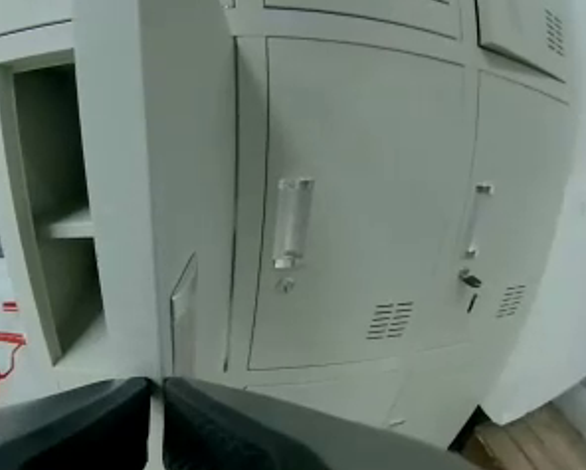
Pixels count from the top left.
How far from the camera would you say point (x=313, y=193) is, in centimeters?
35.0 cm
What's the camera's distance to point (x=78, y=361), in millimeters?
344 mm
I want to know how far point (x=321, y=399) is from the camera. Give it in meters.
0.485 m
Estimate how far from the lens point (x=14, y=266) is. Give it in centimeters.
25.2 cm
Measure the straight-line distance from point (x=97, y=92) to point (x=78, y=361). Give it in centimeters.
44.1 cm
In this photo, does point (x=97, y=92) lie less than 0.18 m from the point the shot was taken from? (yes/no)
yes
